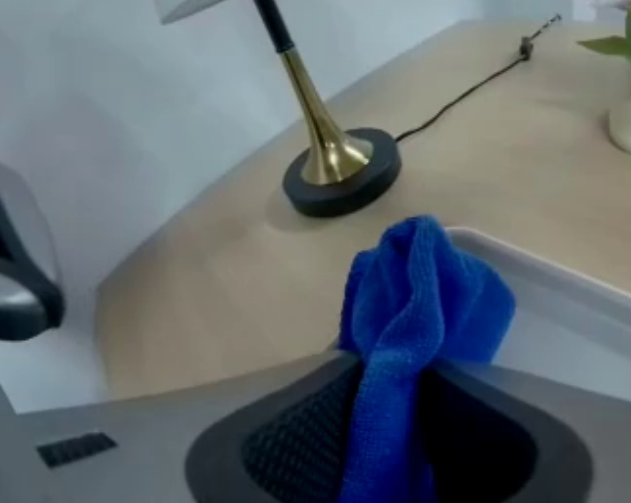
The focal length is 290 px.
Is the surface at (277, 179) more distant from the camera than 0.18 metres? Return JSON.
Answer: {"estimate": true}
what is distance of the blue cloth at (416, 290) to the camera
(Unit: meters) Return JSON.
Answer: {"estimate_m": 0.097}
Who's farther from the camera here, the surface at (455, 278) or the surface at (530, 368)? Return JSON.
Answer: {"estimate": "surface at (530, 368)"}
